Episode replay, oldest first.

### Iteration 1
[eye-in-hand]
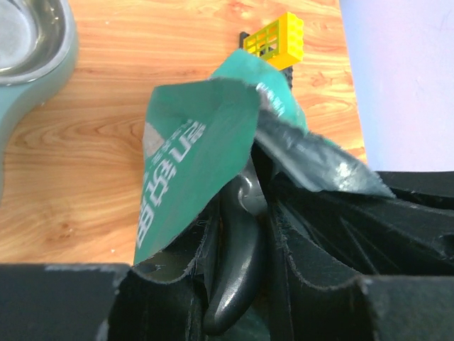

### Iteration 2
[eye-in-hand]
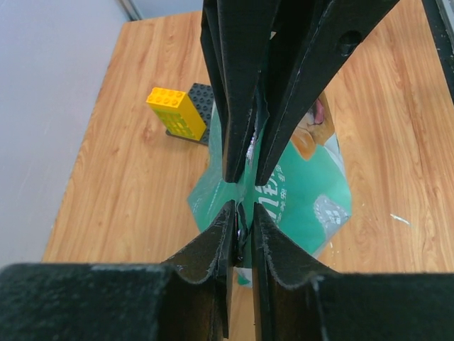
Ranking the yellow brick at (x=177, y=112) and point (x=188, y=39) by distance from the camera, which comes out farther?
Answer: point (x=188, y=39)
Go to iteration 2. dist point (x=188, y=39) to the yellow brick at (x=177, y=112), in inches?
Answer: 12.3 inches
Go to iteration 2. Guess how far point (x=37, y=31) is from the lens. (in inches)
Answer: 22.5 inches
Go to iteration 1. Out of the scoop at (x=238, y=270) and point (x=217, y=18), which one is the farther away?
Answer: point (x=217, y=18)
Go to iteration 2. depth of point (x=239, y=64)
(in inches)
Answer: 4.1 inches
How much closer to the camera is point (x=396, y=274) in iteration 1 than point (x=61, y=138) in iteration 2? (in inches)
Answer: 19.7 inches
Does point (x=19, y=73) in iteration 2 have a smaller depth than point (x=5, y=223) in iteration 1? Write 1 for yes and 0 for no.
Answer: 0
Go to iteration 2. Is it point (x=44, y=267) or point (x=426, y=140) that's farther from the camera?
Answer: point (x=426, y=140)
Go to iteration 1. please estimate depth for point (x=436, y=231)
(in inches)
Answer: 3.8 inches
